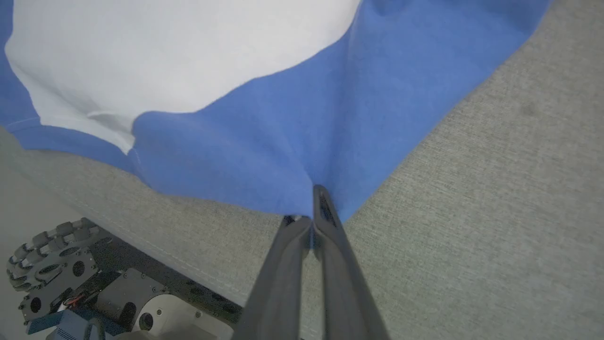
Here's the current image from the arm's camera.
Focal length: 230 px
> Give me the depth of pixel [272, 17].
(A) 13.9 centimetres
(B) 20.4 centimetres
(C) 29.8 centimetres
A
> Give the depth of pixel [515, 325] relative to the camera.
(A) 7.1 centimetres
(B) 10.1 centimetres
B
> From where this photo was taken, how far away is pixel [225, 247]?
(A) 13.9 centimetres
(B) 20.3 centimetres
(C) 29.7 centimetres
A
